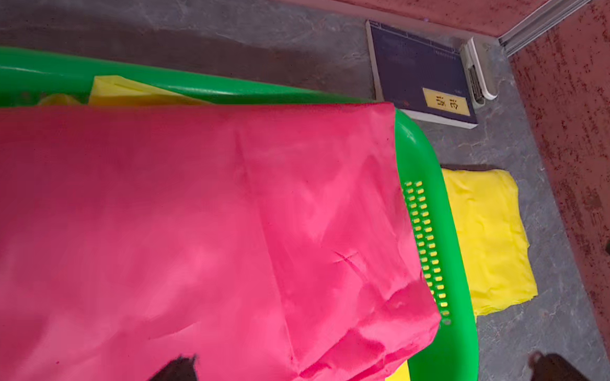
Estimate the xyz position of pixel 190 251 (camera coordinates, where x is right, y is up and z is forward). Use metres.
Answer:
(-0.060, -0.031, 0.208)

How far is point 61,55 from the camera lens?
22.7cm

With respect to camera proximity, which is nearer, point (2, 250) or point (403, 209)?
point (2, 250)

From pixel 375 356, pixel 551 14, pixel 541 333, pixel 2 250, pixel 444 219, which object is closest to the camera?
pixel 2 250

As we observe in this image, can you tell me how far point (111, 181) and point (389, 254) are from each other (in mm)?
186

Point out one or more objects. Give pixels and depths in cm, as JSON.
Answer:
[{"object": "green basket", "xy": [452, 378], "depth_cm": 29.0}, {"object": "pink folded raincoat", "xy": [171, 232], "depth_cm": 20.6}, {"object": "dark blue book", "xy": [421, 74], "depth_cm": 48.6}]

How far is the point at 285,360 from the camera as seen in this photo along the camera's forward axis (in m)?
0.216

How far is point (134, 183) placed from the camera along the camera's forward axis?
0.206 m

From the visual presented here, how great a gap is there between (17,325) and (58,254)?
0.031 m

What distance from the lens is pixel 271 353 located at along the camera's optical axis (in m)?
0.213

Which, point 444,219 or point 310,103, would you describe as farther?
point 444,219

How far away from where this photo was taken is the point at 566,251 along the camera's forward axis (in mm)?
550

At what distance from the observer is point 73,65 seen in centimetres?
22.7

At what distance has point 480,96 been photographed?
0.517 metres

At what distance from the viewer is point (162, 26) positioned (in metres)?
0.363

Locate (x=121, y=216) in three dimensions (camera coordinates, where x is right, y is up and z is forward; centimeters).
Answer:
(-9.0, -1.2, 19.9)

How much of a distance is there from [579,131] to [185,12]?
673mm

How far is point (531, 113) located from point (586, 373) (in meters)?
0.456
